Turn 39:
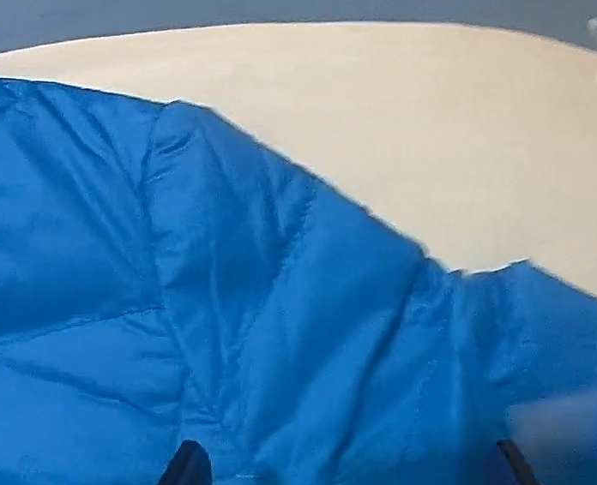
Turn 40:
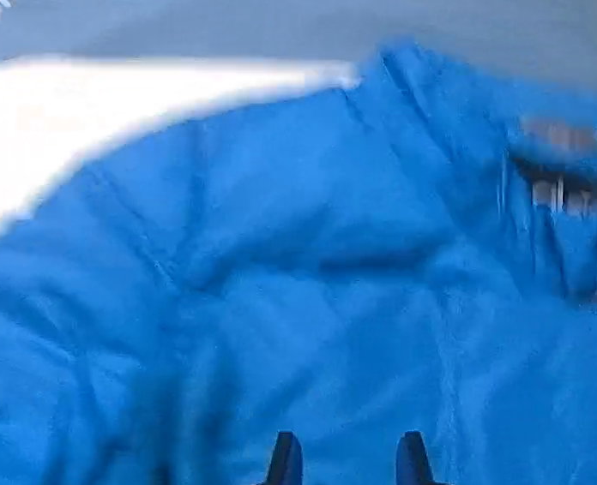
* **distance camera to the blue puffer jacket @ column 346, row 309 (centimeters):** 17.2
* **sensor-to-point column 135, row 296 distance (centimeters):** 16.8
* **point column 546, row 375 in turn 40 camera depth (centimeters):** 16.0
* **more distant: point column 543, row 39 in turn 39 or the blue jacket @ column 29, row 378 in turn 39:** point column 543, row 39 in turn 39
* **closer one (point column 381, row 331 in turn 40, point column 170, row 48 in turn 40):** point column 381, row 331 in turn 40
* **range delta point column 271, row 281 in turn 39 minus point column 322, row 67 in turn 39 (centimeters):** -6.5
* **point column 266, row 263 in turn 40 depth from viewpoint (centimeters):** 17.8
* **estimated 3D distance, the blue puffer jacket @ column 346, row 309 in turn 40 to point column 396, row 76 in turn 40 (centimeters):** 10.8
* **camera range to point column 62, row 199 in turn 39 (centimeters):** 16.4
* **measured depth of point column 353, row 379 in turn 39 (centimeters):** 16.7
